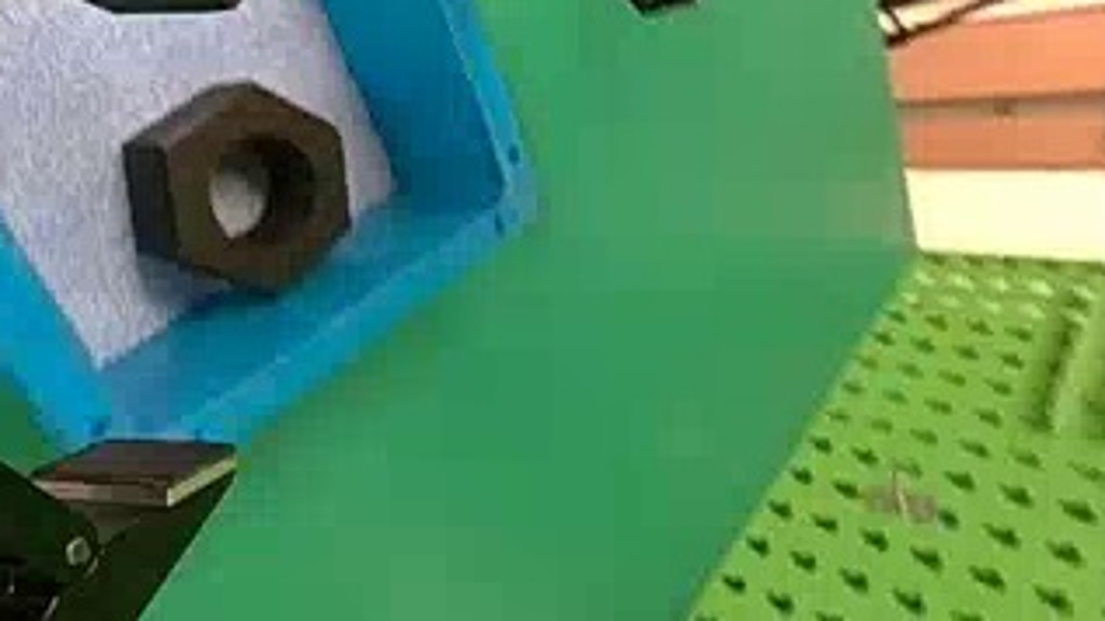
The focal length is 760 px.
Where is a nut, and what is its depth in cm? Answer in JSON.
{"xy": [235, 120], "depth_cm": 32.8}
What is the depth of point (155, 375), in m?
0.320
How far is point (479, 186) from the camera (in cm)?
40.5
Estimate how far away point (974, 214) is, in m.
1.315
